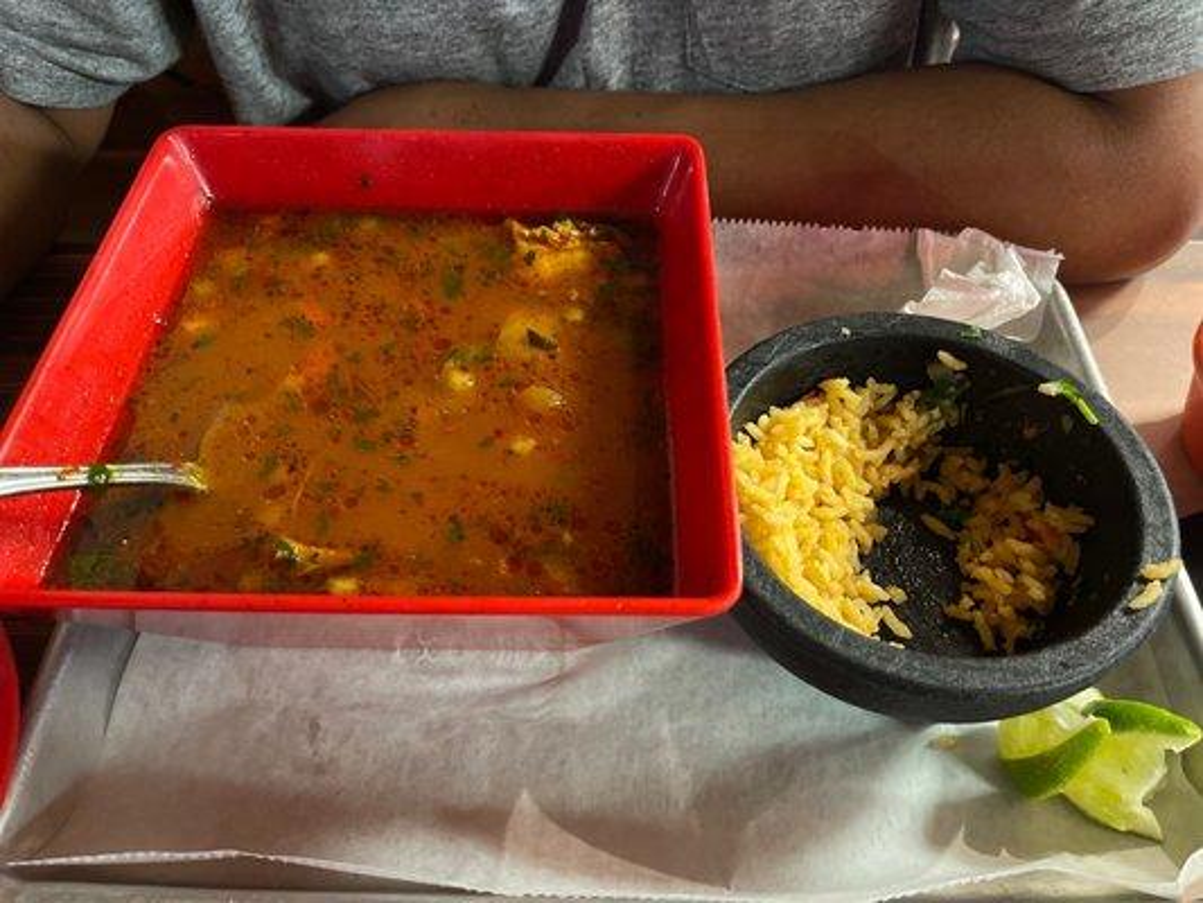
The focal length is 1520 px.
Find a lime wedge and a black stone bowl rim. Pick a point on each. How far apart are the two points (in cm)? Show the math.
Lime wedge: pixel (1129, 764), depth ≈ 44.3 cm
Black stone bowl rim: pixel (917, 667), depth ≈ 43.2 cm
Offset across the image ≈ 7.1 cm
Depth offset = 44.3 − 43.2 = 1.1 cm
Distance = √(offset across the image² + depth offset²) = √(7.1² + 1.1²) = 7.2 cm
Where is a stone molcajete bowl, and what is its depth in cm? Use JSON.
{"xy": [931, 558], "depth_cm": 50.7}
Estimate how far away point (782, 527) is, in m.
0.471
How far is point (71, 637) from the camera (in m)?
0.471
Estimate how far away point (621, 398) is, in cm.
48.5
